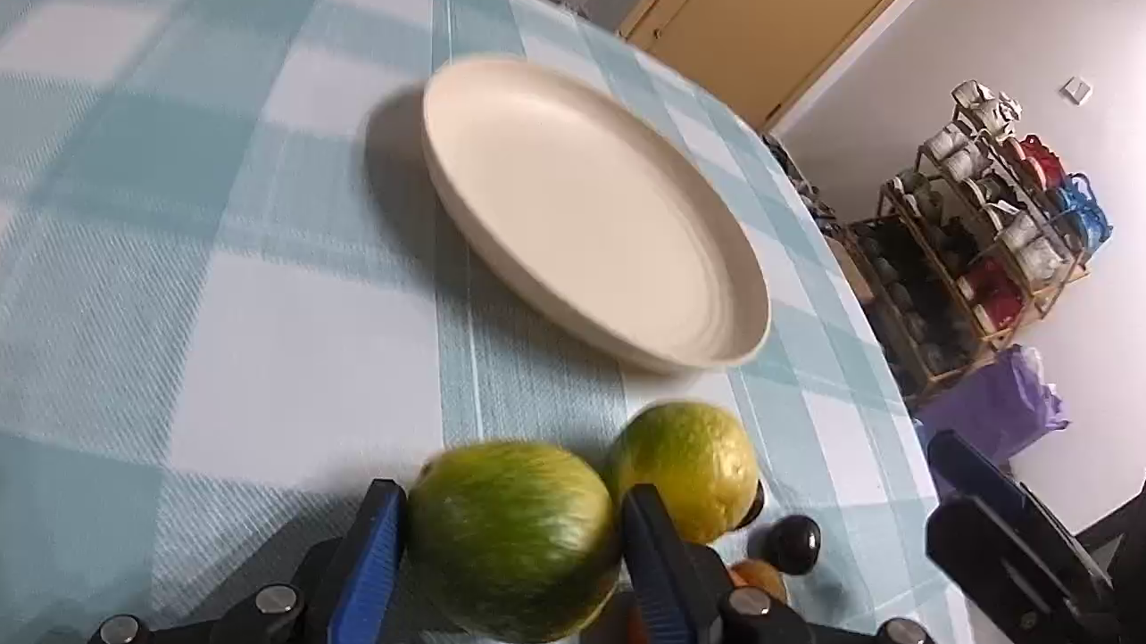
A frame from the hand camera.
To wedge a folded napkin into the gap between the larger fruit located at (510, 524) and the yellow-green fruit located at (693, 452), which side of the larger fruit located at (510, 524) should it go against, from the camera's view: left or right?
Right
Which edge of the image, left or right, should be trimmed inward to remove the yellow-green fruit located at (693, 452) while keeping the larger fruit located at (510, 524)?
Right
